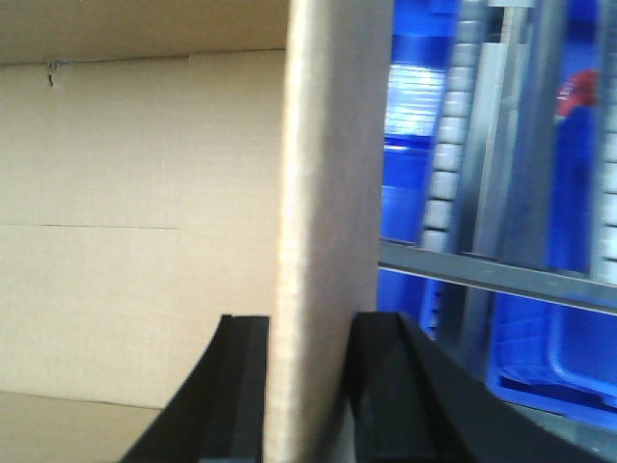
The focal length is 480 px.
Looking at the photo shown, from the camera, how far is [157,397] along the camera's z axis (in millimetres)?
346

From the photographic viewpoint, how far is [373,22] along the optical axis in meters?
0.121

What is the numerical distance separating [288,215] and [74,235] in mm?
327

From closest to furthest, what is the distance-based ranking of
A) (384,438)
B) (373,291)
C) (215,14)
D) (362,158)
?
1. (384,438)
2. (362,158)
3. (373,291)
4. (215,14)

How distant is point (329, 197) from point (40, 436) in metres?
0.325

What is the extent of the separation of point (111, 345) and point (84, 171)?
0.129m

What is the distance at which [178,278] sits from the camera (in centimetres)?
32.5

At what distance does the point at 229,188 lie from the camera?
33.4 centimetres

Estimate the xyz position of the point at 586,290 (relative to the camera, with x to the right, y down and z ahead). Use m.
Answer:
(0.266, 0.072, 0.459)

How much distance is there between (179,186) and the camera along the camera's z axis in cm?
33.2

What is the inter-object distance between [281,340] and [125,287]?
28.8 cm

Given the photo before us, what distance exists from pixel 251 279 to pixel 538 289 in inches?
11.81

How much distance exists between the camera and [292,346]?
0.250 ft

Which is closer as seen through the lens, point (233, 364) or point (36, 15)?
point (233, 364)

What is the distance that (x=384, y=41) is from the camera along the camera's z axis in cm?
15.4

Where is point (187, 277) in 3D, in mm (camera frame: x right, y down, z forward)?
(-82, 42, 327)

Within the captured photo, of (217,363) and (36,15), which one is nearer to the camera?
(217,363)

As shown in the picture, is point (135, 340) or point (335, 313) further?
point (135, 340)

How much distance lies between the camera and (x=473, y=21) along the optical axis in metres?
0.616

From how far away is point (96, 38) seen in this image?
30.2 cm

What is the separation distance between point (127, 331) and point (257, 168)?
14.5 cm

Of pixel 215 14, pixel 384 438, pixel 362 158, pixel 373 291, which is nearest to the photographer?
pixel 384 438

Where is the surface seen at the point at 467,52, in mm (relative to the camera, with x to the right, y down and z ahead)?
(200, -205, 606)
